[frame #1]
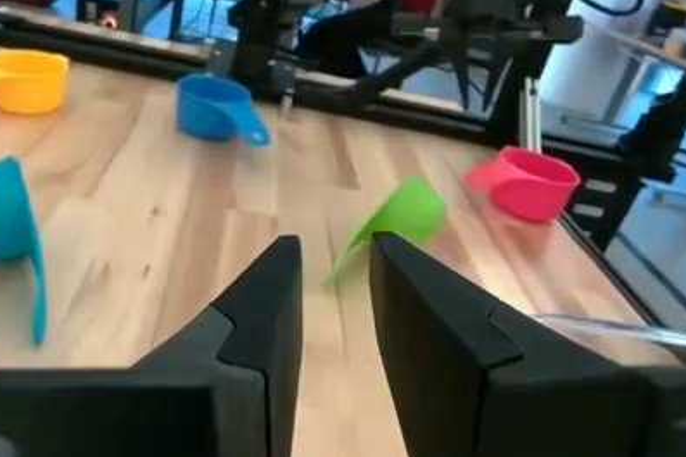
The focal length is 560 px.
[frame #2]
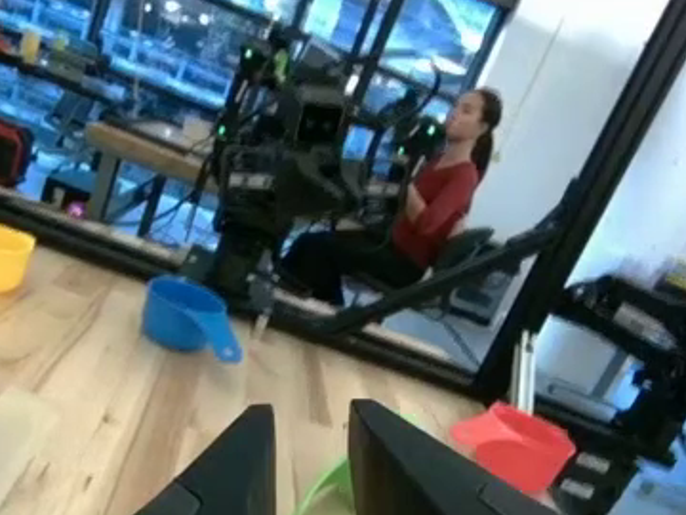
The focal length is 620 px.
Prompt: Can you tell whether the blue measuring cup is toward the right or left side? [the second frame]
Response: left

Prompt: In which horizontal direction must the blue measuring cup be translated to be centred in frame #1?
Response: right

